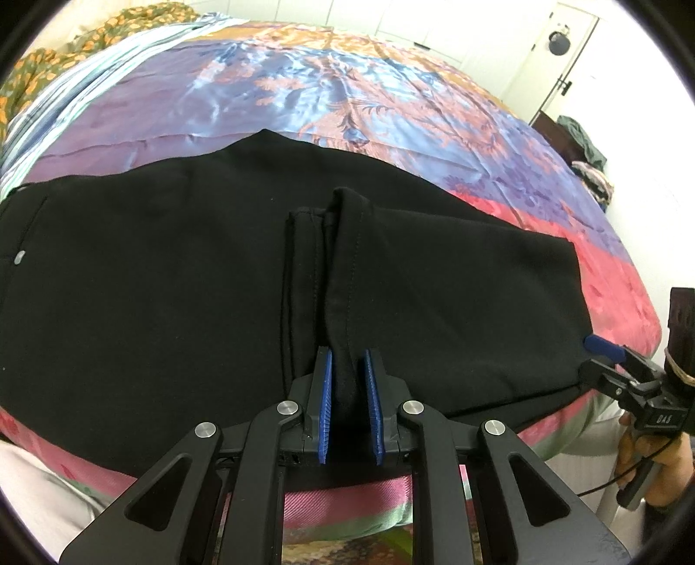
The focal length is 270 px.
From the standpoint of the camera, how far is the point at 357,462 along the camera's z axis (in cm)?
9.9

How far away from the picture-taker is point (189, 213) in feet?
0.466

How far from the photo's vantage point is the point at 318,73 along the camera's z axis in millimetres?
364

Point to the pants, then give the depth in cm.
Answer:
[174, 269], 12.5 cm

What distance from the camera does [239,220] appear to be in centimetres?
14.7

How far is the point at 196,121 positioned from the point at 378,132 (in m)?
0.215

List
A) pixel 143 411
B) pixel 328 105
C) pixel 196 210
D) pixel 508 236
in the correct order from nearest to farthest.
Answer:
1. pixel 143 411
2. pixel 196 210
3. pixel 508 236
4. pixel 328 105

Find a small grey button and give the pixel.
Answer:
(20, 258)

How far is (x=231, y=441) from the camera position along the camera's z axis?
63 millimetres

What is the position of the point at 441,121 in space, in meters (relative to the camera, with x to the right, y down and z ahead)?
(0.167, -0.285, 0.372)

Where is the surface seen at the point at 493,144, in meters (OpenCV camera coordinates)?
(0.280, -0.268, 0.392)

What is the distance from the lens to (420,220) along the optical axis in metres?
0.167

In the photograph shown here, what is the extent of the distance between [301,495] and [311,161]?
0.209 metres

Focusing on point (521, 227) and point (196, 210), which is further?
point (521, 227)

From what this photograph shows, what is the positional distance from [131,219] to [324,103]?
0.941 ft

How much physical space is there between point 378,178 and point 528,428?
0.675ft

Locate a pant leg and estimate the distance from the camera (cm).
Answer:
(348, 243), 14.0 cm

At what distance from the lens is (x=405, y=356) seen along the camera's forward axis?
0.410ft

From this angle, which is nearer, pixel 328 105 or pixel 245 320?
pixel 245 320

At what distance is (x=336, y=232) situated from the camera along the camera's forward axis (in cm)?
14.4
